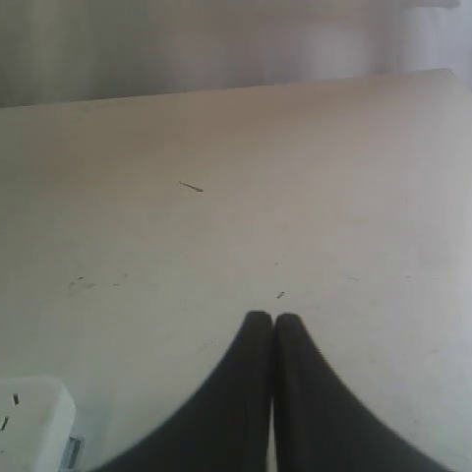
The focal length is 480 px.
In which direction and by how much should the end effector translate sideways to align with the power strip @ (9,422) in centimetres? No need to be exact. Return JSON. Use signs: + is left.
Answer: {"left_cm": 13}
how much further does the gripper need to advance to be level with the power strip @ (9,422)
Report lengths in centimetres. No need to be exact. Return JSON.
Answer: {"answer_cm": 10}
